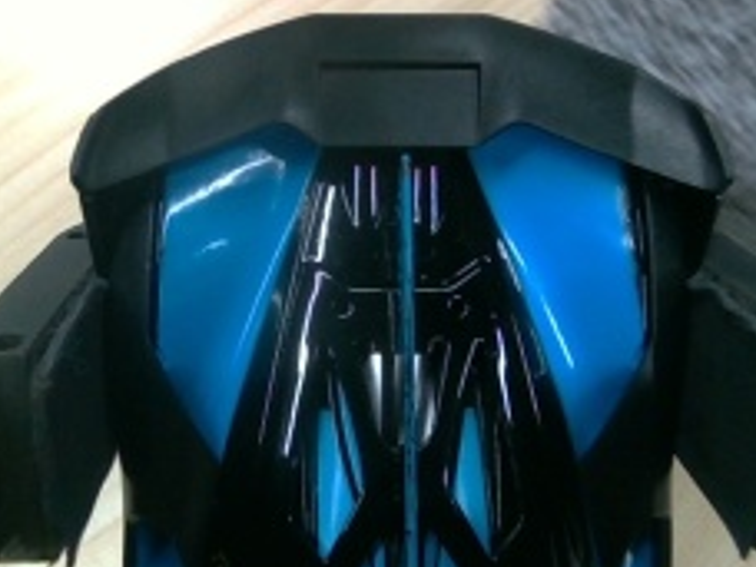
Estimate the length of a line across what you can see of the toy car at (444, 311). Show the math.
Actual span ≈ 5.9 cm
Opposite edges: (117, 311), (684, 311)
Apparent span = 684 − 117 = 567 px
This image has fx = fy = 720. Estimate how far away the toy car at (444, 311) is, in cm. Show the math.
Distance from the camera = focal length × actual span / apparent span = 720 × 5.9 / 567 = 7.5 cm
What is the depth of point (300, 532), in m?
0.070
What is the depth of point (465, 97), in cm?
7.2
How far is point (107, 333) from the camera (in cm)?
7.6
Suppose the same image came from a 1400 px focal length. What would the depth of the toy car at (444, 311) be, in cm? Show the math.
Distance from the camera = focal length × actual span / apparent span = 1400 × 5.9 / 567 = 14.6 cm
